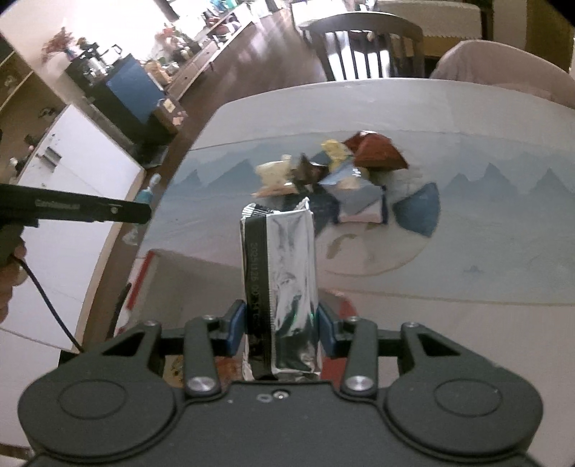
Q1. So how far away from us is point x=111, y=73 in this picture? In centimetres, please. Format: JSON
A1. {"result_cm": 143}

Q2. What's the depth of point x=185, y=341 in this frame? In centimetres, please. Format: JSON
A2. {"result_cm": 8}

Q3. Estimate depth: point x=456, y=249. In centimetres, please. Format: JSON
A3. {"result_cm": 29}

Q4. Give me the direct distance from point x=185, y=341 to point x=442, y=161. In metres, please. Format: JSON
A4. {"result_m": 0.42}

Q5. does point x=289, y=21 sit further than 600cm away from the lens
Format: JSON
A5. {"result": false}

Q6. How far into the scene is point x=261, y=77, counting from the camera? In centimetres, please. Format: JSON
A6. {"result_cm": 215}

